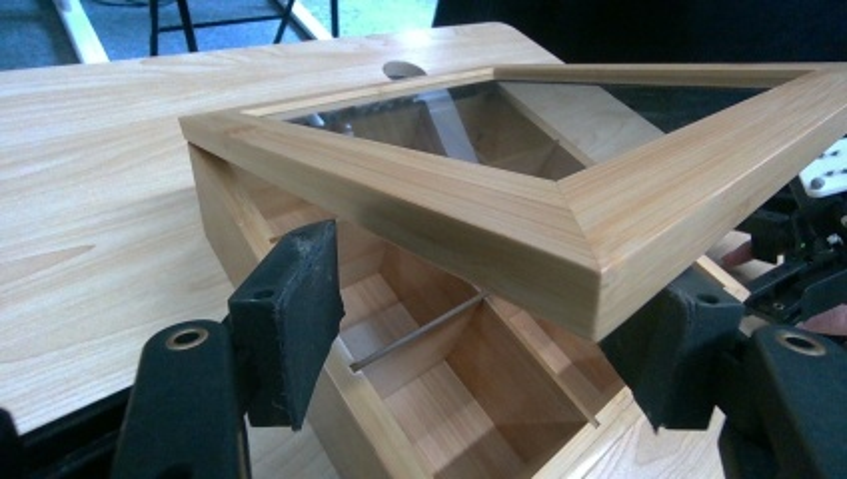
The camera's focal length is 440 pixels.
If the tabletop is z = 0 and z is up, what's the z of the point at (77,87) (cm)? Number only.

0.0

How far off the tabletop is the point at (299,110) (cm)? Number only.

7.9

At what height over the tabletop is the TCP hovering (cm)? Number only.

14.5

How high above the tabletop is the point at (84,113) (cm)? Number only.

0.0

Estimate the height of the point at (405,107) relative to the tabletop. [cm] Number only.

7.6

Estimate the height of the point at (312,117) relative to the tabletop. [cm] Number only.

7.9

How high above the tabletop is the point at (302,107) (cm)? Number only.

7.9

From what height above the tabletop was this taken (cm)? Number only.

23.1

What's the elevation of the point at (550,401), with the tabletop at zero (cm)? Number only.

6.1

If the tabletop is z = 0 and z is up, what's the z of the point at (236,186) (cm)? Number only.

7.5

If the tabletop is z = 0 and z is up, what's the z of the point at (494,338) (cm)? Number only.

5.9

